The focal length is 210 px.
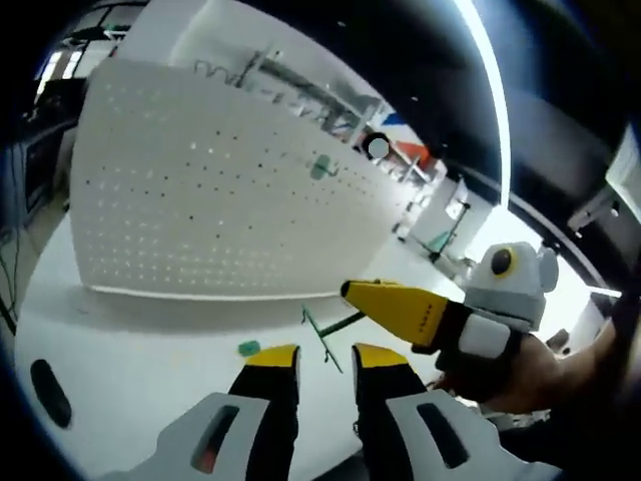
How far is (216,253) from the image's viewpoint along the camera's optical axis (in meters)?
0.33

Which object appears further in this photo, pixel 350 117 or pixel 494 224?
pixel 494 224

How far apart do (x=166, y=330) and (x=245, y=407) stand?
1.089 feet

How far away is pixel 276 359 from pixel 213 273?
31.6 cm

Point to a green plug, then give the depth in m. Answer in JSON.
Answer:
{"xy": [321, 167], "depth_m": 0.344}

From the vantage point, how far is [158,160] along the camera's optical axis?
196mm

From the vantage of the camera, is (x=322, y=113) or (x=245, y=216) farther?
(x=322, y=113)

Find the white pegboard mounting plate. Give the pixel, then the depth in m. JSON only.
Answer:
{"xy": [210, 200], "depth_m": 0.275}

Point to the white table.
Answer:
(130, 341)

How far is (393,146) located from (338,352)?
346.0 cm

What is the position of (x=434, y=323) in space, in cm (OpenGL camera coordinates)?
(5.1, -3.6, -8.4)

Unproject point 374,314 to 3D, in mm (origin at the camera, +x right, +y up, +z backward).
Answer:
(23, -32, -92)

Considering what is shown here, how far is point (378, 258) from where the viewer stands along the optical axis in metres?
1.18

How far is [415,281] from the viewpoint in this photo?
114.8 cm

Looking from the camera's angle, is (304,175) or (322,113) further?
(322,113)

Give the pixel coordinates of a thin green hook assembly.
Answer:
(323, 336)

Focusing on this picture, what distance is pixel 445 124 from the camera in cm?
278.5

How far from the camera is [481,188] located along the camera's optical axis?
422.3 cm

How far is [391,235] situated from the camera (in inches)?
77.63

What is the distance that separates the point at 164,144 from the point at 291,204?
23.1cm

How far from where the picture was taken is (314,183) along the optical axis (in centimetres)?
36.0
